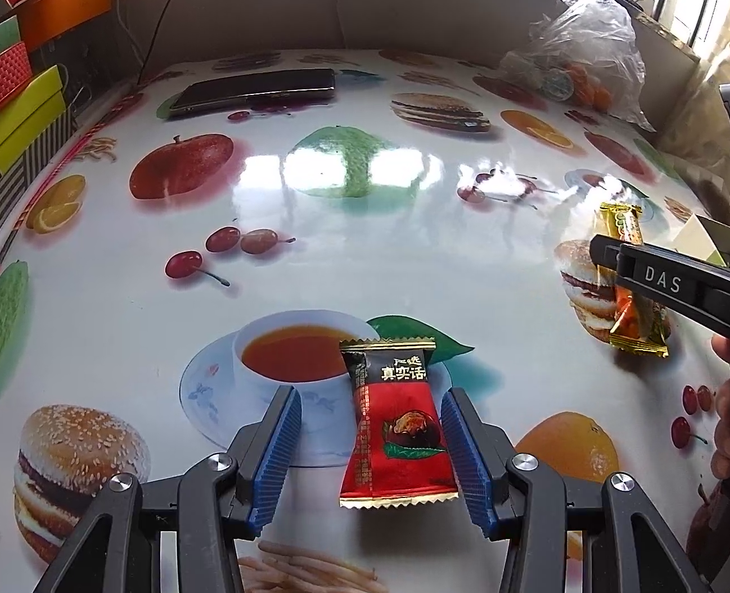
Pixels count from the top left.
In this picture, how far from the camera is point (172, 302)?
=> 14.8 centimetres
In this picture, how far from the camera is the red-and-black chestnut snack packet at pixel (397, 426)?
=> 11.0 centimetres
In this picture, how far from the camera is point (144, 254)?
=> 16.4 centimetres
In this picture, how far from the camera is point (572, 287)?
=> 17.1 centimetres
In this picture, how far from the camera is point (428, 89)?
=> 31.8 centimetres
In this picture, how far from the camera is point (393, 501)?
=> 9.6 centimetres
